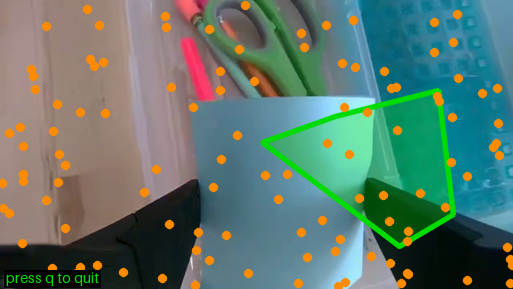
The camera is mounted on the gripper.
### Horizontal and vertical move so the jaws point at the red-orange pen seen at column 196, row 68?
0.053 metres to the left, 0.043 metres up.

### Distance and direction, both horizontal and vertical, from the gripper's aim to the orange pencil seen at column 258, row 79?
0.013 metres to the left, 0.037 metres up.

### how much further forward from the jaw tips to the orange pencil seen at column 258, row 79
About 0.077 metres.

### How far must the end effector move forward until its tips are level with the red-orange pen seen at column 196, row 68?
About 0.080 metres.

